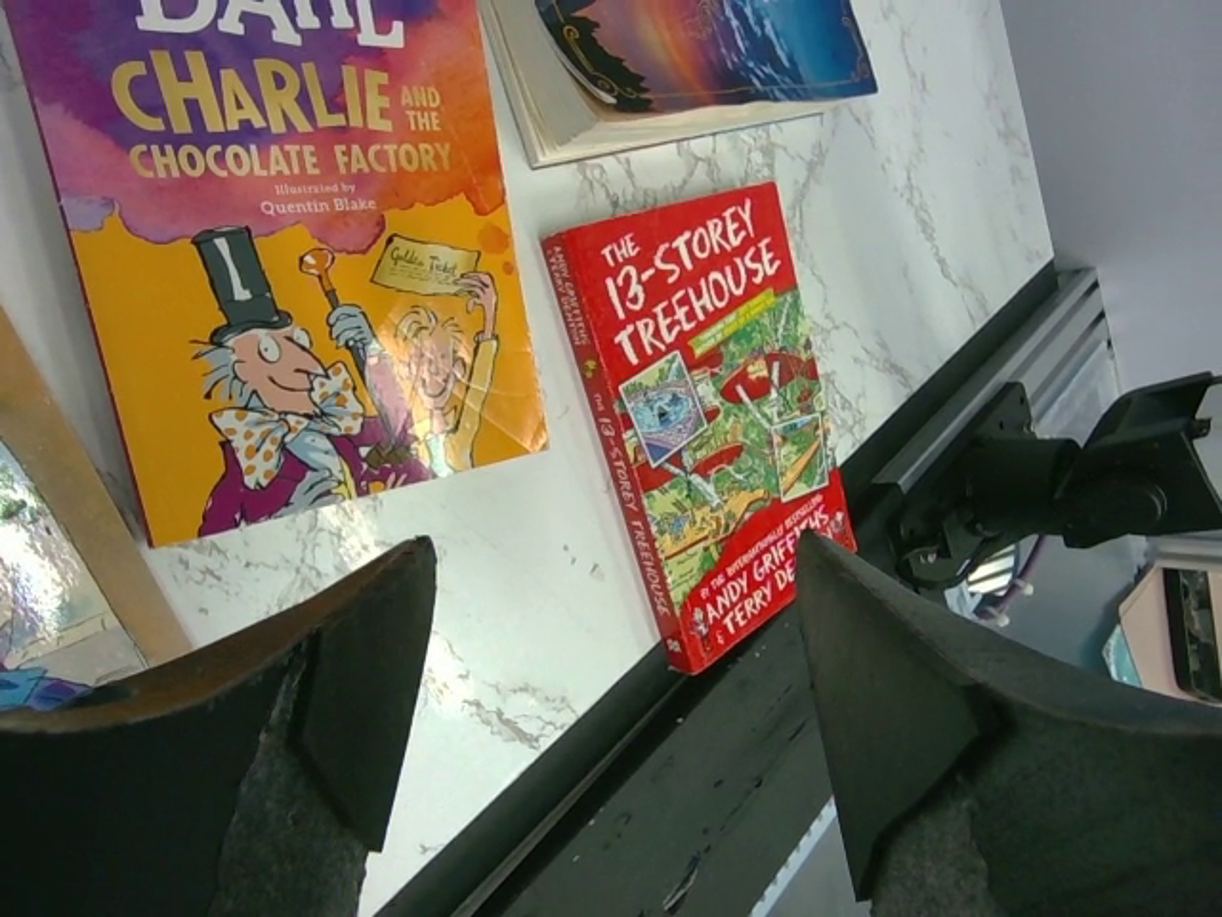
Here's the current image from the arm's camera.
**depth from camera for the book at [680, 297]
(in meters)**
0.325

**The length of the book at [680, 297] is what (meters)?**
0.196

